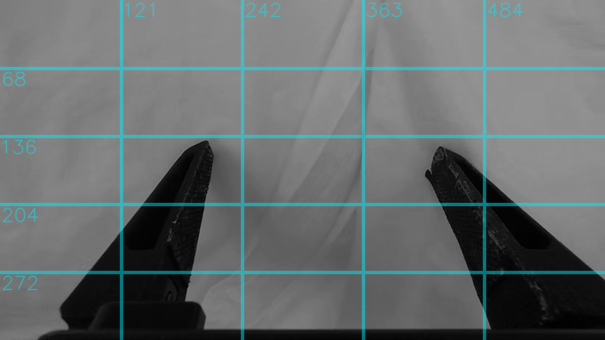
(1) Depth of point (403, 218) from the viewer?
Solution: Close to 5.2 inches.
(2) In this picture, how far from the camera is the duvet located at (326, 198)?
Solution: Around 5.0 inches.
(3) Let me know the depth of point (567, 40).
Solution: About 4.4 inches from the camera.
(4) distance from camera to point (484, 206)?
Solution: 3.6 inches.
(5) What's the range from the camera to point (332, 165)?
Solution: I'd estimate 4.9 inches.
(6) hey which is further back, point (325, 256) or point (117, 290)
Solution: The farther one is point (325, 256).
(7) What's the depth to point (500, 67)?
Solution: Close to 4.6 inches.
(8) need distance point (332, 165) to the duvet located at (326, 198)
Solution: Best guess: 0.6 inches.
